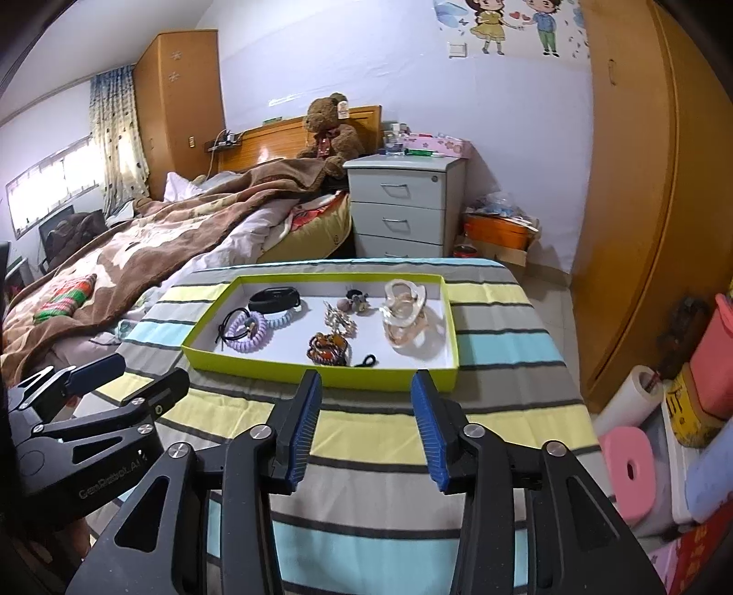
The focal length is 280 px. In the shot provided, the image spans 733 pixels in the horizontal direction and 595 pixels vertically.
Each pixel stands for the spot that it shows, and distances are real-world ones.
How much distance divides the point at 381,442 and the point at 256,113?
219.3 cm

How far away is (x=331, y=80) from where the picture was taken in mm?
1231

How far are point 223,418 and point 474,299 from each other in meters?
0.315

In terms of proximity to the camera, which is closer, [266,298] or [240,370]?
[240,370]

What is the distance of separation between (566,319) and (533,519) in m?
1.281

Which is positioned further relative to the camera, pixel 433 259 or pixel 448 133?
pixel 448 133

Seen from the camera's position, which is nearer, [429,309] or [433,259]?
[429,309]

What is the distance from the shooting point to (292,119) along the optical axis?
1.406m

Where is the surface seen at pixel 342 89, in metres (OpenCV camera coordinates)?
(-0.123, -1.235, 1.238)

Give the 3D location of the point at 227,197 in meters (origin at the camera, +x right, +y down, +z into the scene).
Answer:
(-0.599, -0.482, 1.060)

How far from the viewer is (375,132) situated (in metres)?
1.212

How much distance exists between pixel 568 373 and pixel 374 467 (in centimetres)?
21.0

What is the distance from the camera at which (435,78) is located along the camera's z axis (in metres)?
1.002

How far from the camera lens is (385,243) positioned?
1.121m

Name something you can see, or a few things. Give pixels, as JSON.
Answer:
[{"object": "beaded bracelet", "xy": [328, 348]}, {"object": "purple coil hair tie", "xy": [249, 332]}, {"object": "black wristband", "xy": [274, 298]}]

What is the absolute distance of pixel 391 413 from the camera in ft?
0.723

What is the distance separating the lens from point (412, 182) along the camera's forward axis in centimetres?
92.1

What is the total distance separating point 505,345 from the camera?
10.65 inches
